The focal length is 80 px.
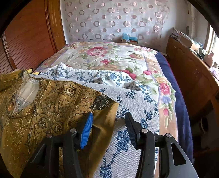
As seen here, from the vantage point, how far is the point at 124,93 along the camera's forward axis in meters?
0.157

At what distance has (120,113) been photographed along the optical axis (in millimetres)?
135

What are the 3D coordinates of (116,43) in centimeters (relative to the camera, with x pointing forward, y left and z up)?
(102.7, -10.4, 68.9)

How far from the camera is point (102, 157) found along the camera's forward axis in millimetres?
89

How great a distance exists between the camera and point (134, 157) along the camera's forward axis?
9.0cm

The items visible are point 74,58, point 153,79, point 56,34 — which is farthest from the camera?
point 56,34

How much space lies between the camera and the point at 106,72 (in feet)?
1.873

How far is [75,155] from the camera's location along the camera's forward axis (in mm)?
47

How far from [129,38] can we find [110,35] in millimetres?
416

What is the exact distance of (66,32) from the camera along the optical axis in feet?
4.849

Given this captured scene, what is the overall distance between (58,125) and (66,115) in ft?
0.069

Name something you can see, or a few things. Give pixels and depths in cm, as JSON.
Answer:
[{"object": "gold garment", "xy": [54, 109], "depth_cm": 12.2}, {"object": "quilted floral bedspread", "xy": [109, 57], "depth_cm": 76.0}, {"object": "coarse-woven grey cloth", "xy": [137, 109], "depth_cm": 13.8}]

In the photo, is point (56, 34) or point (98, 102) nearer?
point (98, 102)

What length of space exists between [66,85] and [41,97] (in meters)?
0.067

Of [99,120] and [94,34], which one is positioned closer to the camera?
[99,120]

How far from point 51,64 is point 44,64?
87mm

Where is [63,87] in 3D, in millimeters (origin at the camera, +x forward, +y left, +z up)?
(145, 86, 11)

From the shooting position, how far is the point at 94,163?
0.079 metres
